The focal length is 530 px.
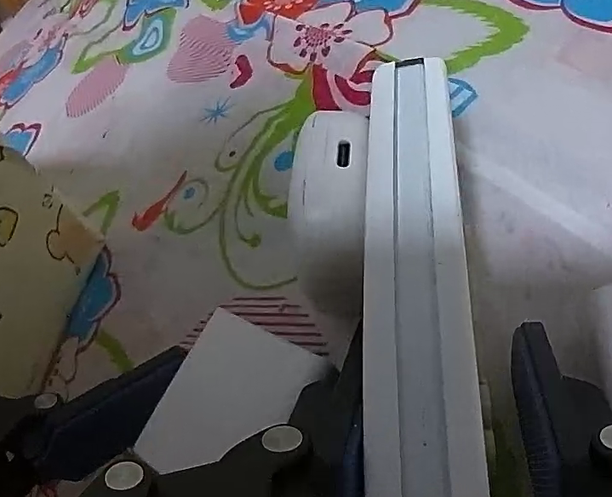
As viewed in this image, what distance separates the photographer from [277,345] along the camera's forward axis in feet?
0.410

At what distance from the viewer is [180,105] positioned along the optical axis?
0.244 m

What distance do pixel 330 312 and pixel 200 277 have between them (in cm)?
5.5

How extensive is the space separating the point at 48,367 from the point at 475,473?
168mm

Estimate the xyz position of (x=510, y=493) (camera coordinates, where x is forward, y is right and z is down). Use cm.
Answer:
(10.5, 4.3, 5.8)

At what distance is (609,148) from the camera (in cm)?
14.2

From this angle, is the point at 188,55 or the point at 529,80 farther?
the point at 188,55

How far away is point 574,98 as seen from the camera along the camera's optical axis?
6.25 inches

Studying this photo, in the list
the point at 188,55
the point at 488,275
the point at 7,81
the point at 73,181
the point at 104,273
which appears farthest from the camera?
the point at 7,81

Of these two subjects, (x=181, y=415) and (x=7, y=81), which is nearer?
(x=181, y=415)

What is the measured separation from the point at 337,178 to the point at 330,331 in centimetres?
4.8

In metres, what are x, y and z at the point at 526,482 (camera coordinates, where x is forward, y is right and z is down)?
(0.105, 0.047, 0.055)

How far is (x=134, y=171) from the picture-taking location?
228mm

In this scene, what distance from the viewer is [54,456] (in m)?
0.112

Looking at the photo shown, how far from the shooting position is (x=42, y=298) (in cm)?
17.8

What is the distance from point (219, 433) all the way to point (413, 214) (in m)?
0.067

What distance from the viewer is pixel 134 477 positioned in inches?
2.98

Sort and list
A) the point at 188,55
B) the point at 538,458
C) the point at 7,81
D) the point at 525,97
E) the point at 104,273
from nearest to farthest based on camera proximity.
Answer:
the point at 538,458 < the point at 525,97 < the point at 104,273 < the point at 188,55 < the point at 7,81

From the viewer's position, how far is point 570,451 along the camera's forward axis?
0.071 meters

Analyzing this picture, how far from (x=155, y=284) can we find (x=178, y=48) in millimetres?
158

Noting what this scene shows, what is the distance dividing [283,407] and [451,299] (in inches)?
1.88

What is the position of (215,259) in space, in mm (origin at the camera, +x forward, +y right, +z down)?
(180, -31, 4)

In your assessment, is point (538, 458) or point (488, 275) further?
point (488, 275)
